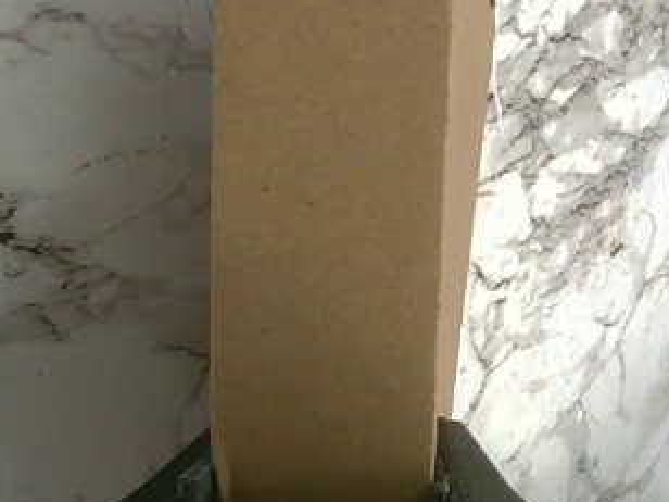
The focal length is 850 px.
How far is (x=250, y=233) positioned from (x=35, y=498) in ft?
0.330

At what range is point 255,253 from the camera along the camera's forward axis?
109mm

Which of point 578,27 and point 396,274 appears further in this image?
point 578,27

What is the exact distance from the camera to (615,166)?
0.367m

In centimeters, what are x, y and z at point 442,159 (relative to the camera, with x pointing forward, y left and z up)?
(10.7, -1.3, 1.1)

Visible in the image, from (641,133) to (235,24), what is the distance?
316 millimetres

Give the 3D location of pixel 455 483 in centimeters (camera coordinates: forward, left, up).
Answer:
(10.8, -1.6, -3.0)

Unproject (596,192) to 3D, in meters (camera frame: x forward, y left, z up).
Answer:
(0.356, -0.110, 0.024)

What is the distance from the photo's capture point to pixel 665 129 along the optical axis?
1.324ft

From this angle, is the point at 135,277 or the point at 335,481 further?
the point at 135,277

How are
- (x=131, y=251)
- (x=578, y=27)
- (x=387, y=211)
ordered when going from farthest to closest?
(x=578, y=27) → (x=131, y=251) → (x=387, y=211)

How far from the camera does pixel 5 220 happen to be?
0.164 metres

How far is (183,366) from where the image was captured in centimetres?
20.2

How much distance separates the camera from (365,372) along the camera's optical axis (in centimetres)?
11.0

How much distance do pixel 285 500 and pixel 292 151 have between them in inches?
1.80

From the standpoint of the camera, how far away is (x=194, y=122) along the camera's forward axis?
0.637ft

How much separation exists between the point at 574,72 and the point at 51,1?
21.6cm

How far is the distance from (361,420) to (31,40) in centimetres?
10.0

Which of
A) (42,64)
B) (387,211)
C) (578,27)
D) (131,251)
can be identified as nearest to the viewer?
(387,211)

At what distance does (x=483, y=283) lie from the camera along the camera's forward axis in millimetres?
299

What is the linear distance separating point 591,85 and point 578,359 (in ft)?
0.386

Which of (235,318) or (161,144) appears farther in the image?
(161,144)

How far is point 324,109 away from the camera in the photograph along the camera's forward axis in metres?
0.107
